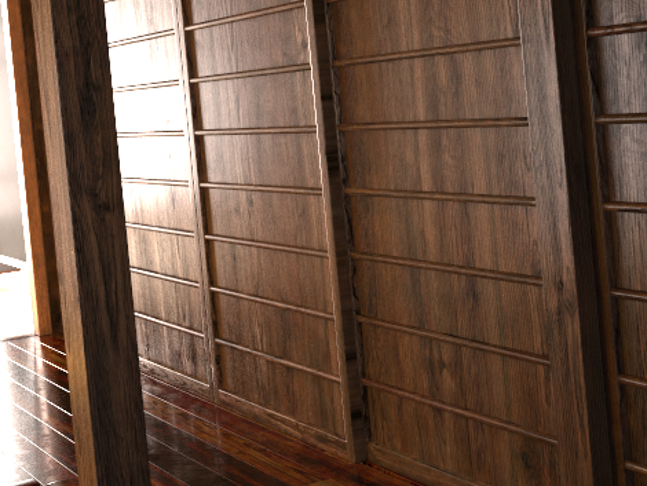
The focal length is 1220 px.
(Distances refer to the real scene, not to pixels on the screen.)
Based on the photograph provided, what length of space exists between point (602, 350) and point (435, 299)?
0.64 meters

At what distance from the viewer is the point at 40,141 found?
610cm

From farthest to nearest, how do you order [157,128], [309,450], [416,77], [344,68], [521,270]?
[157,128] > [309,450] > [344,68] > [416,77] > [521,270]

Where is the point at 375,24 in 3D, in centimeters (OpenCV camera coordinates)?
(15, -62, 345)

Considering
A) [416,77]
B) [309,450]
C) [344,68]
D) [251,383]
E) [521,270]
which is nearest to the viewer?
[521,270]

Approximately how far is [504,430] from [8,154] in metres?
6.77

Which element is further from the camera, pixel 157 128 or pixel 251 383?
pixel 157 128

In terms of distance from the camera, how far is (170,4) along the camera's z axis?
14.8 feet

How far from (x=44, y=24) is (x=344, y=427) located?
6.45 feet

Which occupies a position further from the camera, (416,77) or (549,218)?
(416,77)

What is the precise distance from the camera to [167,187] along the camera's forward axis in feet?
15.6

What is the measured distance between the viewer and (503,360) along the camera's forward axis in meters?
3.19

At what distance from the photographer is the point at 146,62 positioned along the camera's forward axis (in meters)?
4.77

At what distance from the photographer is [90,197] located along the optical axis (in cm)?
220

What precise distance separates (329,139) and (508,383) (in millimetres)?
925

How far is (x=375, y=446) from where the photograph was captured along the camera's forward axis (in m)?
3.75

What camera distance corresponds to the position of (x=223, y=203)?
14.3 ft

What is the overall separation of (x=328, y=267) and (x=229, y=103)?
2.53ft

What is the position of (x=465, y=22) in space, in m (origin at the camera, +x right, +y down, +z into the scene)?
(0.36, -0.56, 3.10)

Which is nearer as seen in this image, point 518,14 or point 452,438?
point 518,14

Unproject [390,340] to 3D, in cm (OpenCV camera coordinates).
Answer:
(19, 28, 363)

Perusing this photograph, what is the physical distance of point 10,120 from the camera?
911 cm

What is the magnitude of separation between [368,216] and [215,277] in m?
1.03
